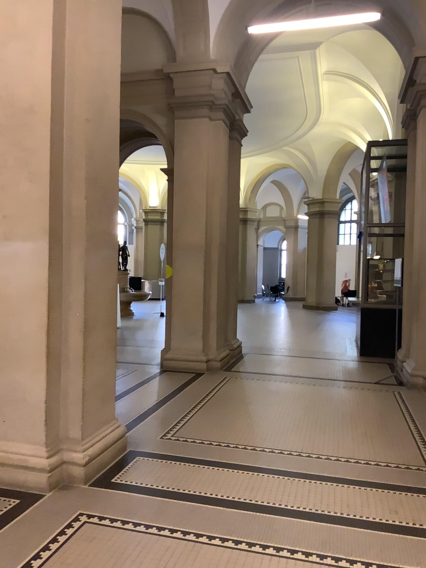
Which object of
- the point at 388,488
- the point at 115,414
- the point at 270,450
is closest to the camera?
the point at 388,488

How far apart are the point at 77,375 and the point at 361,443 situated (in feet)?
8.44

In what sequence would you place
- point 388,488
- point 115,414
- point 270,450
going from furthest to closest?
1. point 115,414
2. point 270,450
3. point 388,488

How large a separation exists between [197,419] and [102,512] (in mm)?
1881

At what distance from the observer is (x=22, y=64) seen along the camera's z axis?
133 inches

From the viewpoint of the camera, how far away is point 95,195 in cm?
359

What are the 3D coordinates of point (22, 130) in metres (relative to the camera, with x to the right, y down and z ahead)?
(-1.37, -1.06, 3.41)

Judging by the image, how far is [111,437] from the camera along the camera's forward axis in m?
3.86

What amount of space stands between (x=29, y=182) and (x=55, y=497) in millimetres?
2202

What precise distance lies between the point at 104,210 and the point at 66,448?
5.88ft

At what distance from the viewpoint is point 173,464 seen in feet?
12.4

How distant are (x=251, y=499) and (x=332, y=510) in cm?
54

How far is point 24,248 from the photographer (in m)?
3.43

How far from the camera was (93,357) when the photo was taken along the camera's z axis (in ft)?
12.0

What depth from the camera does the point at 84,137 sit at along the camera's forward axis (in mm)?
3520

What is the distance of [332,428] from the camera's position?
4.62 metres

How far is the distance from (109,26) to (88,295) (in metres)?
2.17

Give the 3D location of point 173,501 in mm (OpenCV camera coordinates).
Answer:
(-263, 1505, 3174)

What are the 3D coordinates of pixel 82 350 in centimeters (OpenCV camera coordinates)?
(-97, 54, 351)

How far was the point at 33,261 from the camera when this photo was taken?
11.2 ft

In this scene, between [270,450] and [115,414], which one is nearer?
[270,450]
